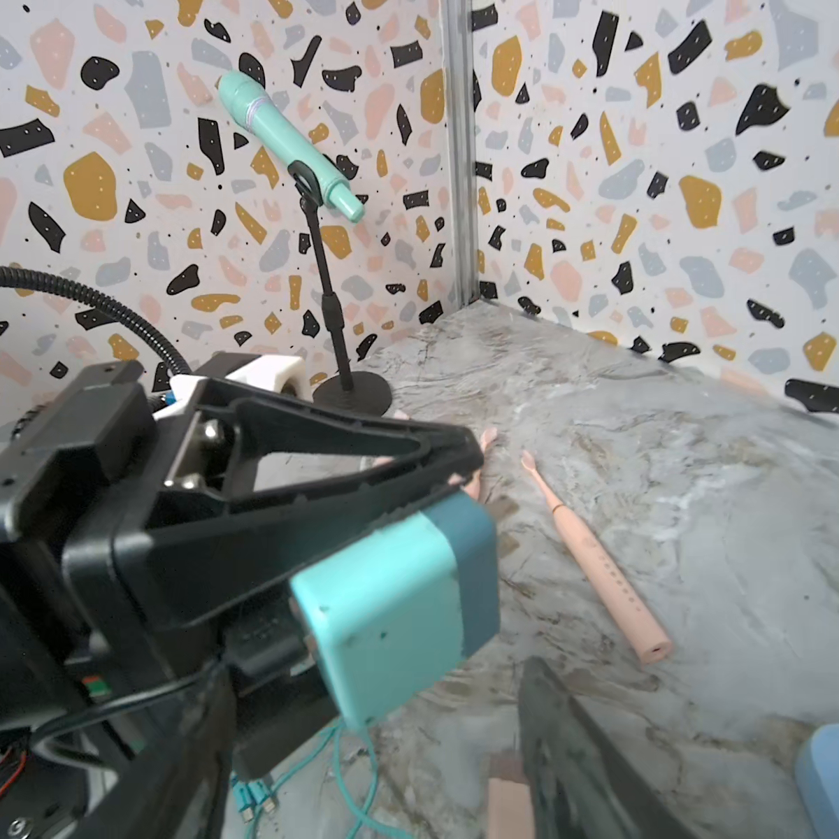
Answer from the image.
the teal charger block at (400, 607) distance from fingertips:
1.7 cm
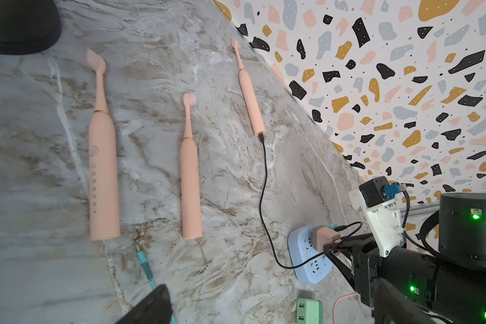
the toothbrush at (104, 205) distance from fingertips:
20.4 cm
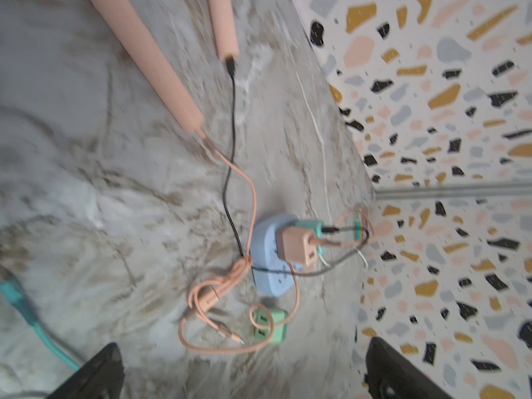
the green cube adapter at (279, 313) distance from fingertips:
26.5 cm
